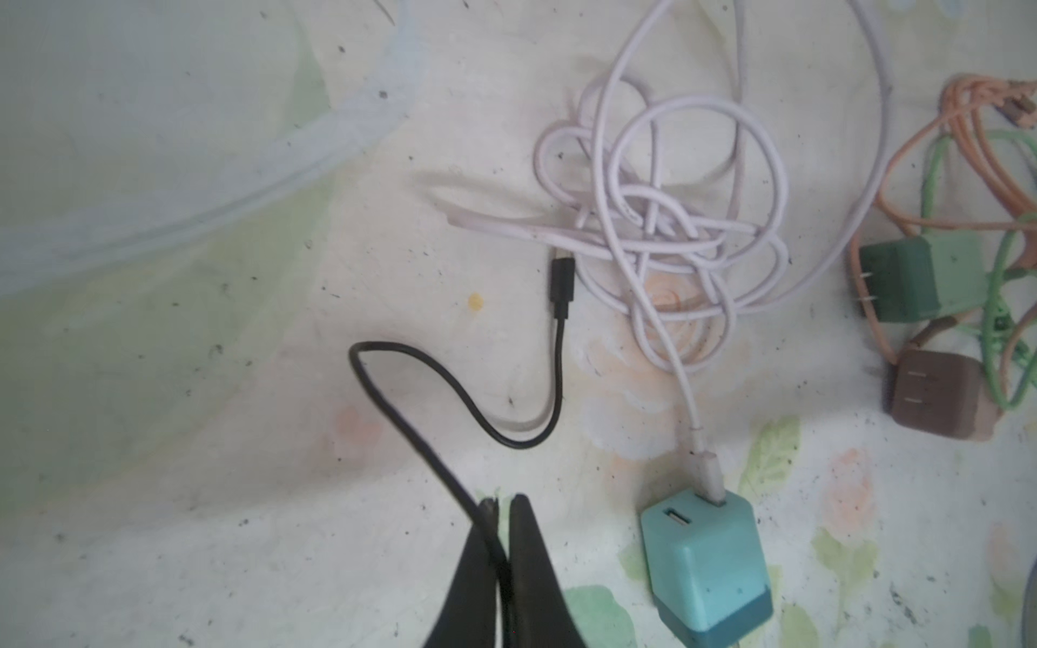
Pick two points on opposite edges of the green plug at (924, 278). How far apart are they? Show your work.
Real span ≈ 4.1 cm
Edges: (916, 235), (933, 319)
Span in pixels = √((933 − 916)² + (319 − 235)²) = 86 px
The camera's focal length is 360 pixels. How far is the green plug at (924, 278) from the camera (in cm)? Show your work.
Distance from the camera = focal length × real span ÷ span in pixels = 360 × 4.1 ÷ 86 = 17.2 cm
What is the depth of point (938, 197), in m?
0.24
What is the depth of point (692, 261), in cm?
14.4
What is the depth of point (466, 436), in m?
0.14
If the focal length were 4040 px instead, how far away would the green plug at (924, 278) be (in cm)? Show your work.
Distance from the camera = focal length × real span ÷ span in pixels = 4040 × 4.1 ÷ 86 = 192.6 cm
